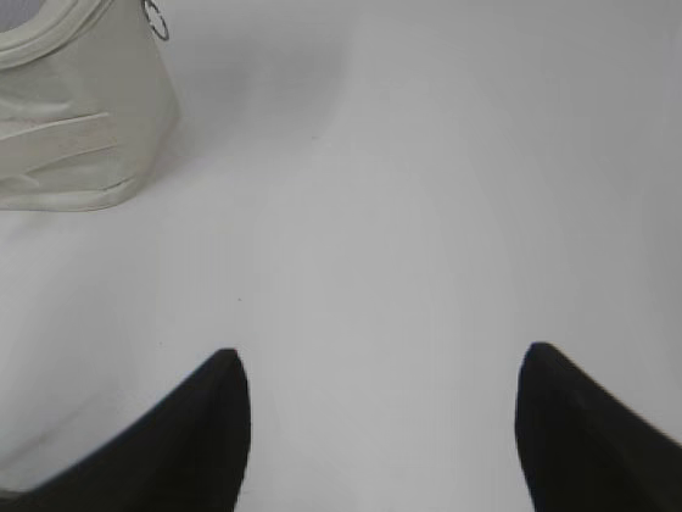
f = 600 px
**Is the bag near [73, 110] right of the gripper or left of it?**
Left

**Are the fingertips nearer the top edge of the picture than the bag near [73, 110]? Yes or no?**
No

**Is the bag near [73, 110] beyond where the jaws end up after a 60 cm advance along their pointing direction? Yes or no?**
No

